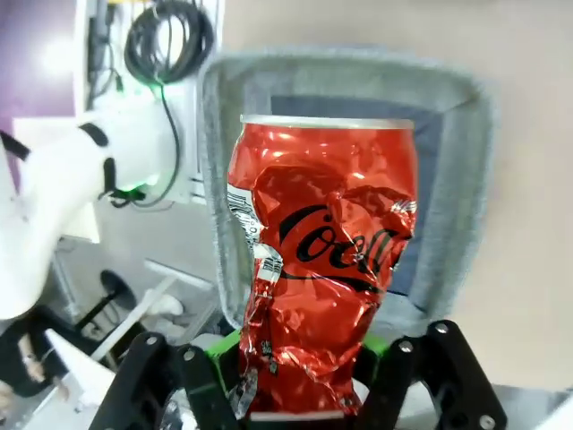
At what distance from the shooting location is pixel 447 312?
251 mm

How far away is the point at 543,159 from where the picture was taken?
0.770 ft

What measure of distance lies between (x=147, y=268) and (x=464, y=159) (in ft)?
6.815

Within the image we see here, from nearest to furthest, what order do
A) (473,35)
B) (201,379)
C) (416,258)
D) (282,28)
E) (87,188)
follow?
(201,379), (473,35), (282,28), (416,258), (87,188)

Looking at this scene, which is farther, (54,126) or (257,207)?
(54,126)

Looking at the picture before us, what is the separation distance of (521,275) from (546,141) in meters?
0.150

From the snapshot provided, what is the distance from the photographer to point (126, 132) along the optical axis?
458mm

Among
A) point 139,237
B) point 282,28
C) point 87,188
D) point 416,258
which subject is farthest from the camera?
point 139,237

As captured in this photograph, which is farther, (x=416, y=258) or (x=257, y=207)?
(x=416, y=258)

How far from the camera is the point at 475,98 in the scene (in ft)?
0.663

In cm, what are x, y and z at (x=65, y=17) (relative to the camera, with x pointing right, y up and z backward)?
(-43.0, 39.6, -43.4)

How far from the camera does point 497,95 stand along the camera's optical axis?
0.229 m

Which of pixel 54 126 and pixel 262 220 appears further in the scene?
pixel 54 126

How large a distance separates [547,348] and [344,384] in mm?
410

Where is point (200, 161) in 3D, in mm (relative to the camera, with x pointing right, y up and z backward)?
(-155, 107, -559)

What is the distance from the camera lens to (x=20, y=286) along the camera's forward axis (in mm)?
293

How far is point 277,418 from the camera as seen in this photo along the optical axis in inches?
3.41

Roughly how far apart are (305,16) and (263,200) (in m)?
0.244

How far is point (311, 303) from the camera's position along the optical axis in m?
0.100

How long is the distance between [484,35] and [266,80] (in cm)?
20.4

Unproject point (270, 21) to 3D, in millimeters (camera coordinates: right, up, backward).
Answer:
(-16, 191, -269)

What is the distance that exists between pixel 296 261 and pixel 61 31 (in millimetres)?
685

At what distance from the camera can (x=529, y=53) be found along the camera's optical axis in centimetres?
19.9
